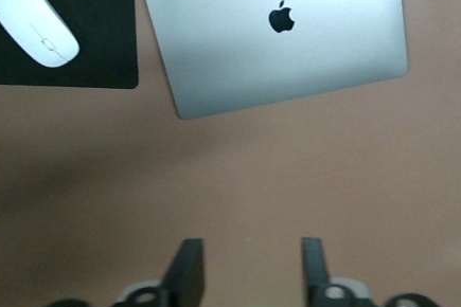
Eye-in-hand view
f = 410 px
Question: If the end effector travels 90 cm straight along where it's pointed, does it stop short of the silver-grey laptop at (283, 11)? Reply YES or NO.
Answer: NO.

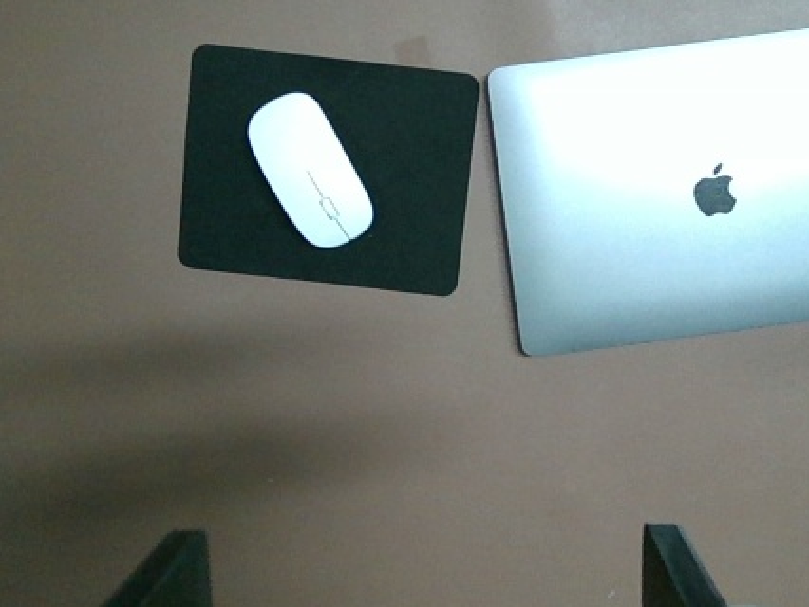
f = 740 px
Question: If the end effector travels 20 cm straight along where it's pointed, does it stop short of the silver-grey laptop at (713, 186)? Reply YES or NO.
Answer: YES.

